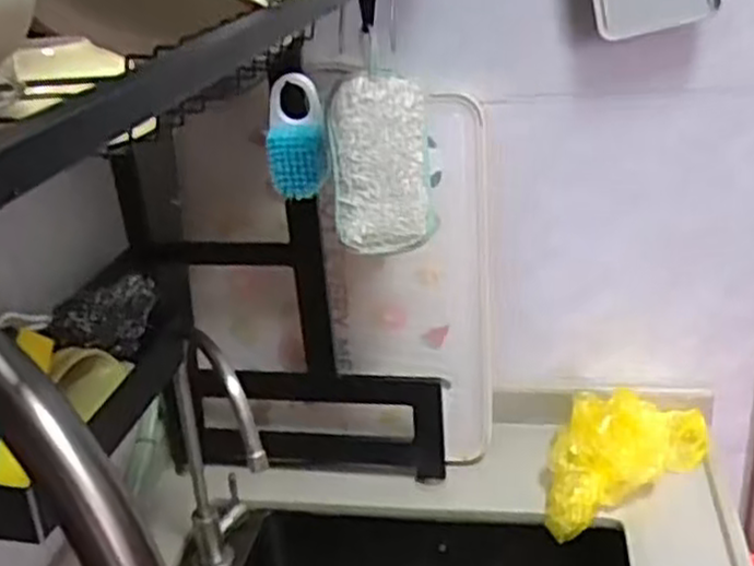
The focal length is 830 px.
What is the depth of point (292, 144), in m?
0.66
